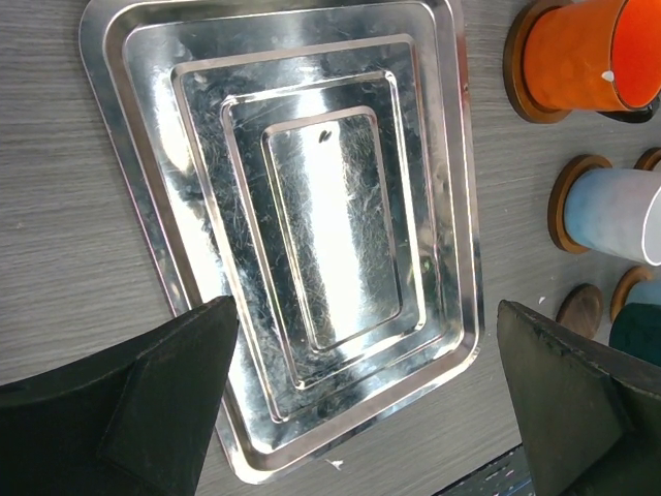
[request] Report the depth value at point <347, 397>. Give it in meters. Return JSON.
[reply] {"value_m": 0.385}
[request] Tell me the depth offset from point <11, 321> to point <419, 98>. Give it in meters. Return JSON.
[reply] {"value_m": 0.083}
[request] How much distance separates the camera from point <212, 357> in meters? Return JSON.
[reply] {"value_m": 0.130}
